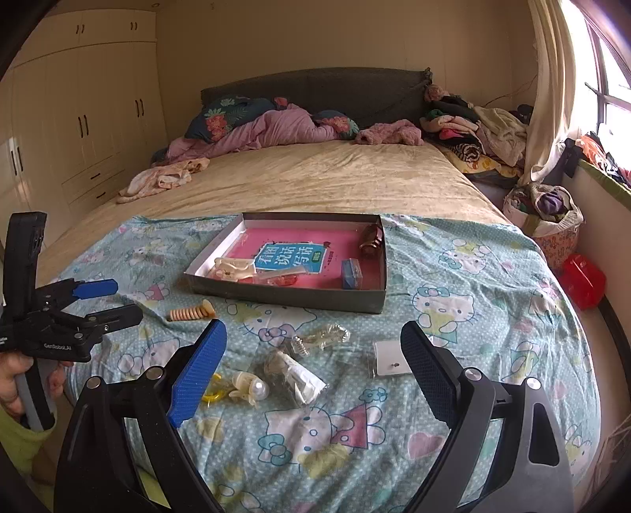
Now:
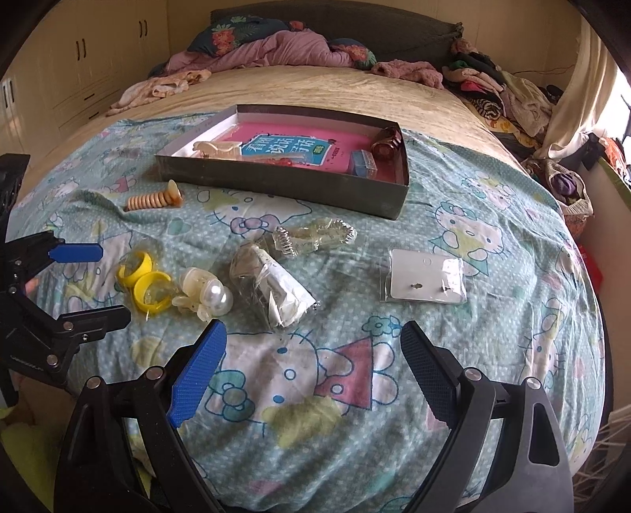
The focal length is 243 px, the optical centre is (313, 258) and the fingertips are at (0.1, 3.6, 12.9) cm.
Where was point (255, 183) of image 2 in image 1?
[271, 298]
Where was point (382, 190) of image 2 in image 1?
[367, 296]
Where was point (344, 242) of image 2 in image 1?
[341, 342]
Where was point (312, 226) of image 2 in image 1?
[318, 333]
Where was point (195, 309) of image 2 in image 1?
[245, 398]
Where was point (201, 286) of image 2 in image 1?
[248, 384]
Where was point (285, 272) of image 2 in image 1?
[303, 368]
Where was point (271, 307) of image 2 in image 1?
[297, 393]
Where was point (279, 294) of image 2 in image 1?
[301, 383]
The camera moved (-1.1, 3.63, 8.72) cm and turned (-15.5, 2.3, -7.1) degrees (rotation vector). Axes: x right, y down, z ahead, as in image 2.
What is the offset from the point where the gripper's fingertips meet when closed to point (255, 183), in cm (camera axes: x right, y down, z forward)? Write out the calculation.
In image 1: (271, 298)
Lens distortion: too large to triangulate
Depth ≈ 23.9 cm
Right of the camera ≈ -6.0 cm
Down from the camera ≈ -7.8 cm
Offset = (right, down, depth) - fingertips = (-6.0, -7.8, 23.9) - (0.1, 3.6, 12.9) = (-6.1, -11.4, 11.0) cm
Between the fingers? no
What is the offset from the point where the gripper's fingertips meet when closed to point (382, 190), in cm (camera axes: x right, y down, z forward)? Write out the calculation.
In image 1: (367, 296)
Lens distortion: too large to triangulate
Depth ≈ 21.2 cm
Right of the camera ≈ 6.4 cm
Down from the camera ≈ -6.3 cm
Offset = (right, down, depth) - fingertips = (6.4, -6.3, 21.2) - (0.1, 3.6, 12.9) = (6.3, -9.9, 8.3) cm
Between the fingers? no
